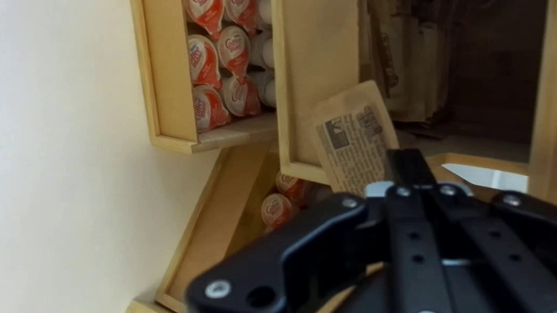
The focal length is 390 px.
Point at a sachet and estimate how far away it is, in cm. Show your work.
Pixel: (353, 137)
Edge pixels: (318, 157), (392, 126)
Size in the image = sqrt((392 - 318)^2 + (157 - 126)^2) = 80 px
Actual size ≈ 3.9 cm
Distance = focal length * actual size / size in the image = 390 * 3.9 / 80 = 19.0 cm
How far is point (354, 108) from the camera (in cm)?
18.3
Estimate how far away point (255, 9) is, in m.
0.324
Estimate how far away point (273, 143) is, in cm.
34.9
